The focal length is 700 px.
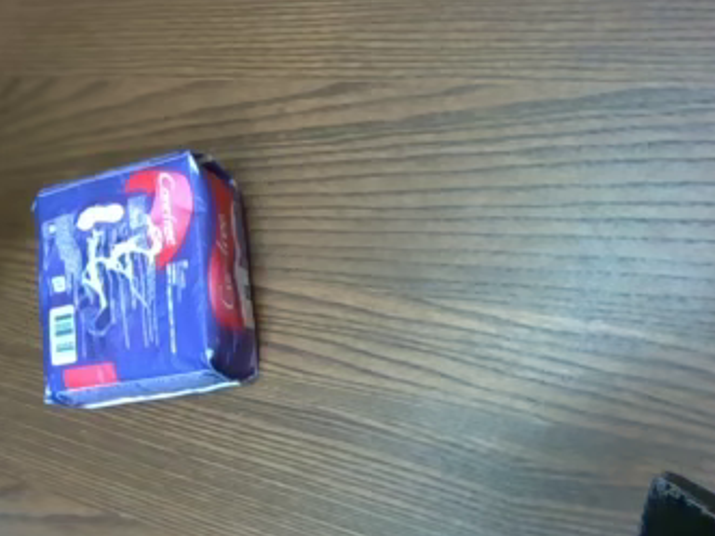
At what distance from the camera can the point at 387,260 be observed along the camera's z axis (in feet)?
1.30

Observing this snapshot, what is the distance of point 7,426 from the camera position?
46.9 centimetres

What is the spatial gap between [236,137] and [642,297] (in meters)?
0.25

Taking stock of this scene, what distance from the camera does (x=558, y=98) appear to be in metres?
0.38

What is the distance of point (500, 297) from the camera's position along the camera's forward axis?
0.37 meters

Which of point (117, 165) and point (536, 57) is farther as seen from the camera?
point (117, 165)

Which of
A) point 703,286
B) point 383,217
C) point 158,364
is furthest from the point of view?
point 383,217

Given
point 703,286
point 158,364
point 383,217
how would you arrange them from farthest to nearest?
point 383,217 > point 158,364 > point 703,286

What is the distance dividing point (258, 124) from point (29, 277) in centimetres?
20.1

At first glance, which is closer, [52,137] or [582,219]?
[582,219]

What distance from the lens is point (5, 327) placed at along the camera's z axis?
0.48 m

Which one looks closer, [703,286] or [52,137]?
[703,286]

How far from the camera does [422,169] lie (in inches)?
15.53

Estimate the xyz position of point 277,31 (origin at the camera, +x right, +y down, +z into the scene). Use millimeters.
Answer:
(-51, -149, 434)

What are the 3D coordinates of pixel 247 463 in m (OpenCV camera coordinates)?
(-0.065, 0.115, 0.409)

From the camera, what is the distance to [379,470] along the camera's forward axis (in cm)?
38.4

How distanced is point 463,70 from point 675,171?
12.1 cm

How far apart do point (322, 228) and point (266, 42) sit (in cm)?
12.7

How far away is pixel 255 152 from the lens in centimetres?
42.9

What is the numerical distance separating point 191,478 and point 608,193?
28.6 centimetres

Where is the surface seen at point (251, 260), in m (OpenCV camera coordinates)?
(-0.065, -0.005, 0.422)

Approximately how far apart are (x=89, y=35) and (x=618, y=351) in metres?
0.40

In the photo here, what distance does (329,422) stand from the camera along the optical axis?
0.40 meters
